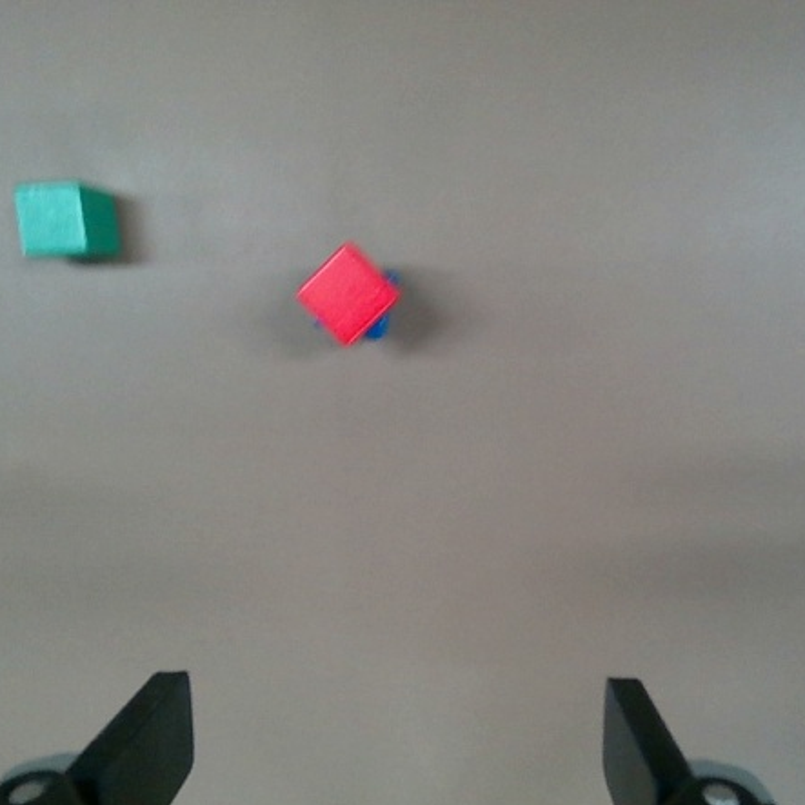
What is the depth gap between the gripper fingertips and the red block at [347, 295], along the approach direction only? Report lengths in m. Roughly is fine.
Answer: I'd say 0.32 metres.
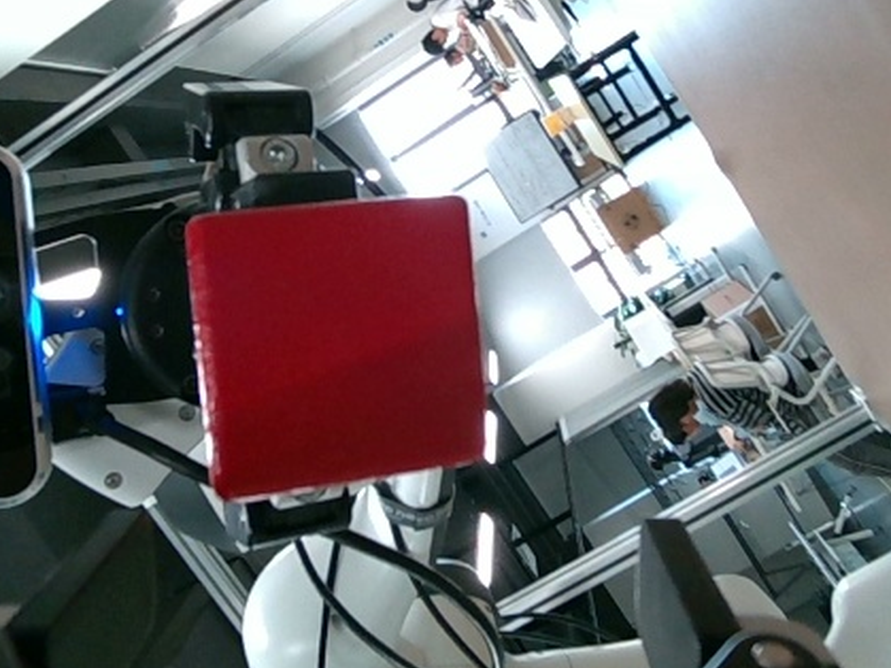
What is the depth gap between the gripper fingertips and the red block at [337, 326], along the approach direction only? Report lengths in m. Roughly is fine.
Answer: I'd say 0.03 metres.
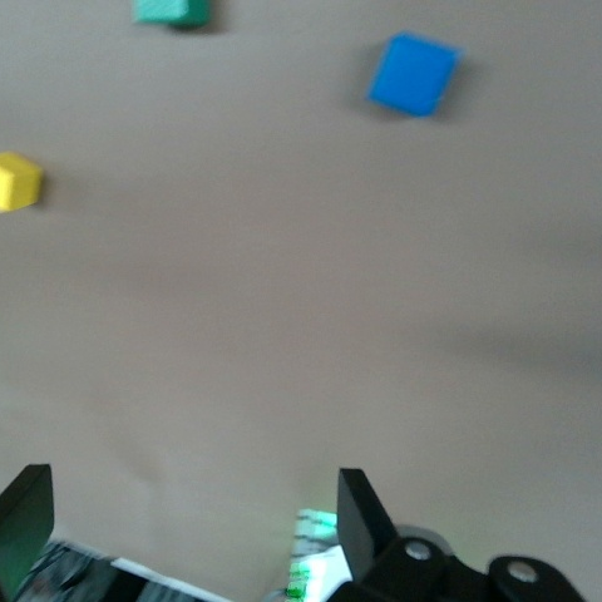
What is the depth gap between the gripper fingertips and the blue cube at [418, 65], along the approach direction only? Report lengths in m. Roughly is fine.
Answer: I'd say 0.23 metres.
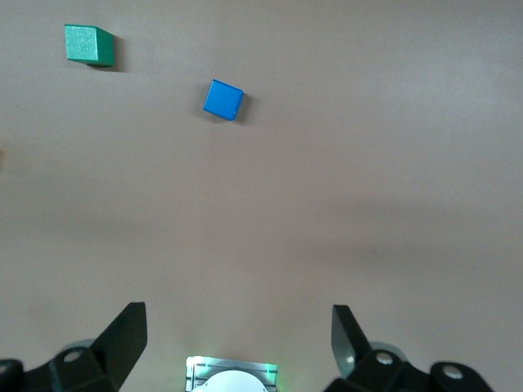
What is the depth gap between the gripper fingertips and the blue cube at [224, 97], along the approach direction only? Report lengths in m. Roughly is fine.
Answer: I'd say 0.35 metres.
